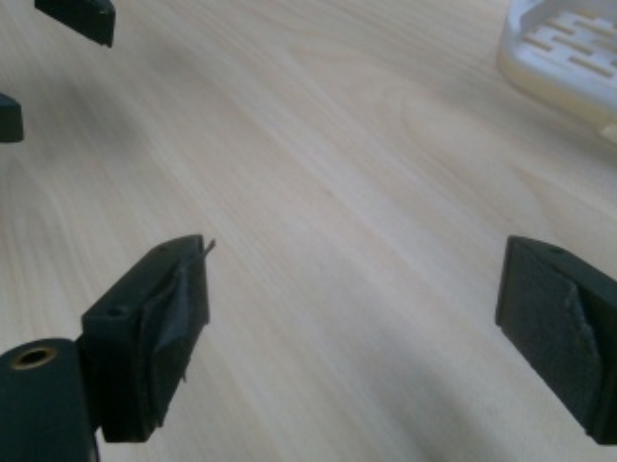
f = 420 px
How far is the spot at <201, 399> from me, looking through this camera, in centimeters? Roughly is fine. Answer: Depth: 16 centimeters.
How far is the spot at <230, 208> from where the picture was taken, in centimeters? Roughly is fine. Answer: 20 centimeters or so.
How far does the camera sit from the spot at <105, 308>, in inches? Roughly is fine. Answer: Looks like 3 inches.
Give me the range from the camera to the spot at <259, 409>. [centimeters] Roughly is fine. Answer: I'd say 15 centimeters.
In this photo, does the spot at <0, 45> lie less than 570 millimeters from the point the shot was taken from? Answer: yes
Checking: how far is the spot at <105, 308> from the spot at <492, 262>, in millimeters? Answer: Close to 144 millimeters.
